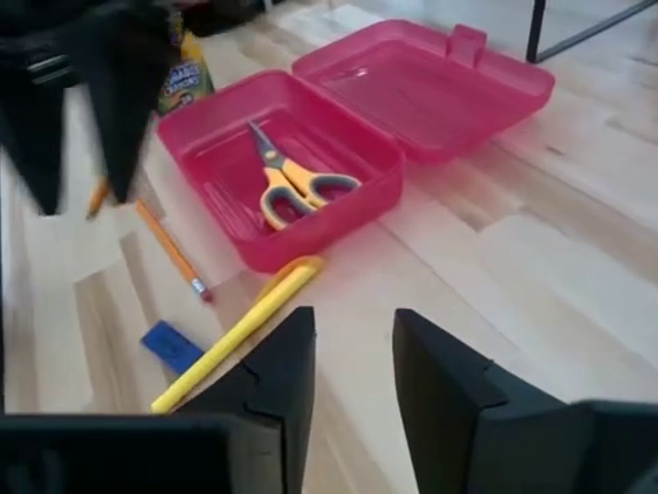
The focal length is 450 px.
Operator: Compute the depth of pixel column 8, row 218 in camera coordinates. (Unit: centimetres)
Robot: Pixel column 8, row 218 sits about 42.0 centimetres away.
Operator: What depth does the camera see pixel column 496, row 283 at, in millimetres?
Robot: Roughly 275 millimetres from the viewpoint.
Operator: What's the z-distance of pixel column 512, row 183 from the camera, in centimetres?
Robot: It's 33.3 centimetres away.
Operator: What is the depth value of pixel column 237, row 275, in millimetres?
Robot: It's 314 millimetres away.
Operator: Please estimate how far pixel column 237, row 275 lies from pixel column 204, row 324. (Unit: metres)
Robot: 0.043 metres
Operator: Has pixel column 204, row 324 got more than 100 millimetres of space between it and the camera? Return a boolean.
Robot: True
